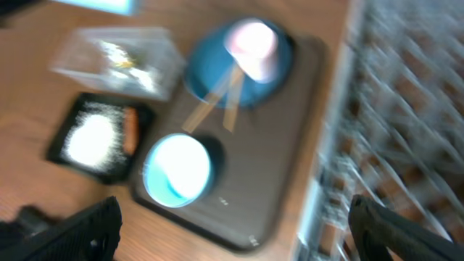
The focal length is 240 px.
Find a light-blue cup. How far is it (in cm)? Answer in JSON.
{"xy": [177, 167], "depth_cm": 44.7}
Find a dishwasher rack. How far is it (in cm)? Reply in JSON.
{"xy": [390, 149], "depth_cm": 32.6}
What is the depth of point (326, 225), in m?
0.324
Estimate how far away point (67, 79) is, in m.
0.717
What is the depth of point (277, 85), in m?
0.439
